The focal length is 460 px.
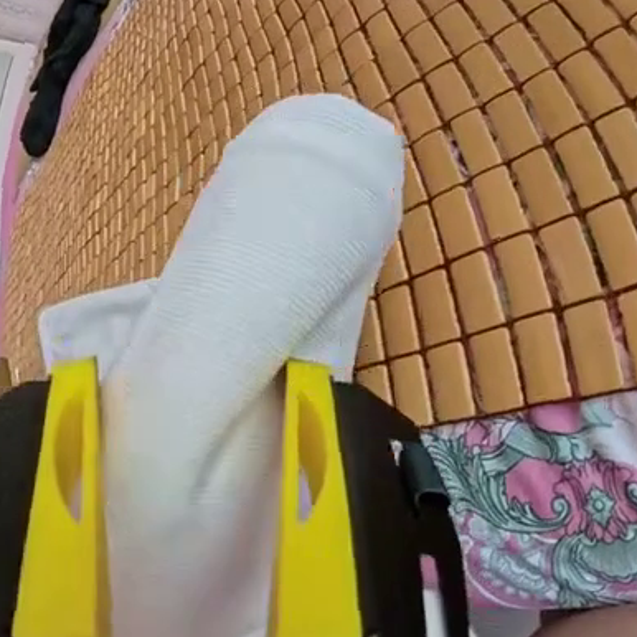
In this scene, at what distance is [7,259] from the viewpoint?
116.6 cm

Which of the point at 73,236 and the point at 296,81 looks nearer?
the point at 296,81

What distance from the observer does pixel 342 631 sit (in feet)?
0.192

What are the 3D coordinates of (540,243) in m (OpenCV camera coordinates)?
(0.108, -0.036, 0.214)

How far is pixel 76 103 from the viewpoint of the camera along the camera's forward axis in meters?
0.839

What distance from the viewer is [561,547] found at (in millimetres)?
190

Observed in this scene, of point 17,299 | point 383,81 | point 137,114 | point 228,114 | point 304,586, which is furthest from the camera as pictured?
point 17,299

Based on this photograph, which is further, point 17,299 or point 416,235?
point 17,299

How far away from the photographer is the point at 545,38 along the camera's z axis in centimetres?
21.6

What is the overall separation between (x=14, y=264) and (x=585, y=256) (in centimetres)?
129.8

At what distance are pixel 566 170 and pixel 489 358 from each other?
0.320 ft

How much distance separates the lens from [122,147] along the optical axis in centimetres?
59.2

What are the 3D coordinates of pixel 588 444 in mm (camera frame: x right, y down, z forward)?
(123, 51, 187)

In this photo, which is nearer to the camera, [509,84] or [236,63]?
[509,84]

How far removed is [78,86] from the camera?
86.4 cm

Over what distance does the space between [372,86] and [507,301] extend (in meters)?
0.169

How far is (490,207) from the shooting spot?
9.15 inches

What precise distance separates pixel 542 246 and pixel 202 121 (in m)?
0.368

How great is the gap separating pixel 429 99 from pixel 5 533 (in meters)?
0.291

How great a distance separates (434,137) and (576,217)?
9.5 cm

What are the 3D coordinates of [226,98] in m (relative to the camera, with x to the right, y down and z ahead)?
(-0.081, -0.220, 0.425)

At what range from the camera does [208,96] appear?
44.9 cm

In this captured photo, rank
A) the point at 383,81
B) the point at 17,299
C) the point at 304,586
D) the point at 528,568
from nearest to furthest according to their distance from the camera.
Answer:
the point at 304,586
the point at 528,568
the point at 383,81
the point at 17,299
